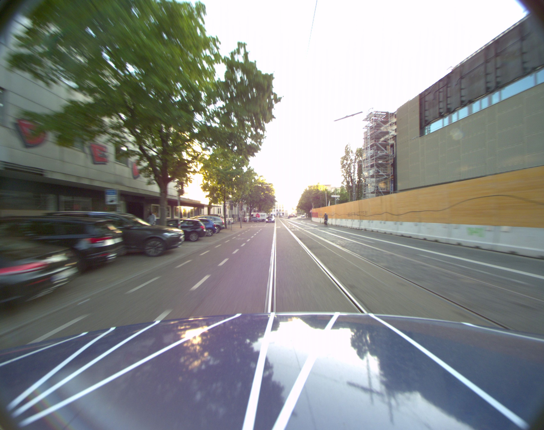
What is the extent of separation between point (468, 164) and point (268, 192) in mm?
32405

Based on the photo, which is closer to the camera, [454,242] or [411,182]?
[454,242]

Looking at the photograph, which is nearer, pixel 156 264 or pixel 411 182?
pixel 156 264

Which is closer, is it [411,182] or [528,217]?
[528,217]

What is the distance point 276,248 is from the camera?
9.74 m

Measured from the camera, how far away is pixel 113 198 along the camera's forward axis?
9435mm

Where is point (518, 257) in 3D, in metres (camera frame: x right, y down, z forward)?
(8.63, 1.43, 6.70)

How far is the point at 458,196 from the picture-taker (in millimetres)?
8989

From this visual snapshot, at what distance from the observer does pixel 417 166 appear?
95.5 feet

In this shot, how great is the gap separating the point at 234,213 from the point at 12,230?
44810 mm

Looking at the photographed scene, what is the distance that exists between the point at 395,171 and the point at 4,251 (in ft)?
135

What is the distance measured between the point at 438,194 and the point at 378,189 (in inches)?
1223

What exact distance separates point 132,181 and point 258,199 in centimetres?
2772

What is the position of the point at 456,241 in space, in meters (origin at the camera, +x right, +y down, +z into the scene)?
(8.73, 1.17, 9.09)

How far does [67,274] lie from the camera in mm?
3924

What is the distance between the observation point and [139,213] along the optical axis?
15.4m

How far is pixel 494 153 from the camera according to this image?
20.0 meters

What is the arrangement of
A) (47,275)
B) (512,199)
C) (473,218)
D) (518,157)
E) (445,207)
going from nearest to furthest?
1. (47,275)
2. (512,199)
3. (473,218)
4. (445,207)
5. (518,157)

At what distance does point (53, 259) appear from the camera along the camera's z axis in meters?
3.71

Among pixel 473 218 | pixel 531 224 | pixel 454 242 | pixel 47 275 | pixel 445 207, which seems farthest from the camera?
pixel 445 207

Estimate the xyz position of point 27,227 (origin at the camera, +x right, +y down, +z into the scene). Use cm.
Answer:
(-615, 25, 478)

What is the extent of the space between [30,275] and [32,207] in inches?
555

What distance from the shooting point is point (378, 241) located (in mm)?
11494
